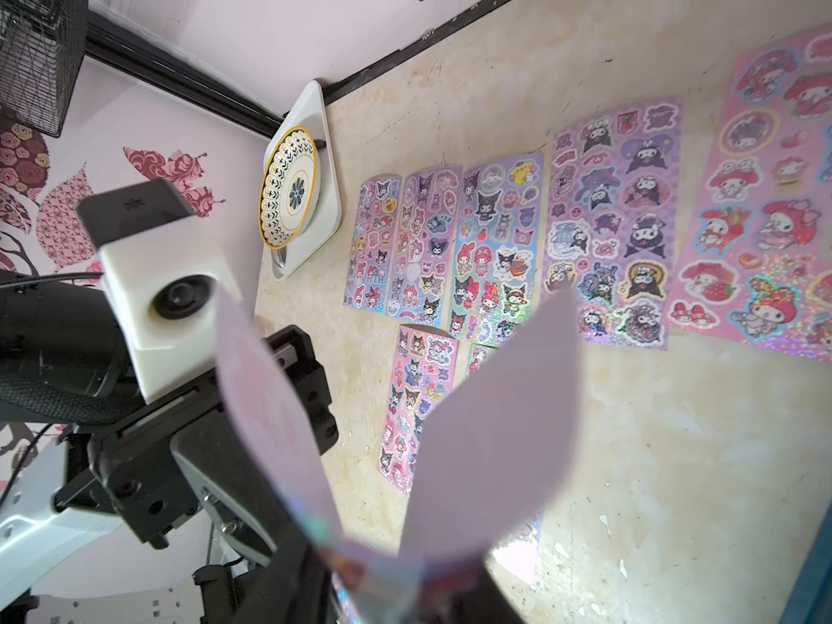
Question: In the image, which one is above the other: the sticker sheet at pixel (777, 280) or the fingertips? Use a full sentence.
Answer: In the image, the sticker sheet at pixel (777, 280) is above the fingertips.

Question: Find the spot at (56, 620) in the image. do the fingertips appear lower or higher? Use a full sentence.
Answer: In the image, the fingertips appear higher than the spot at (56, 620).

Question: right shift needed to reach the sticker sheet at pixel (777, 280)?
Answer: Yes

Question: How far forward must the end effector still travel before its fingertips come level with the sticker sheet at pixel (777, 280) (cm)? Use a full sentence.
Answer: The gripper's remaining advance to be level with the sticker sheet at pixel (777, 280) is 12 centimeters.

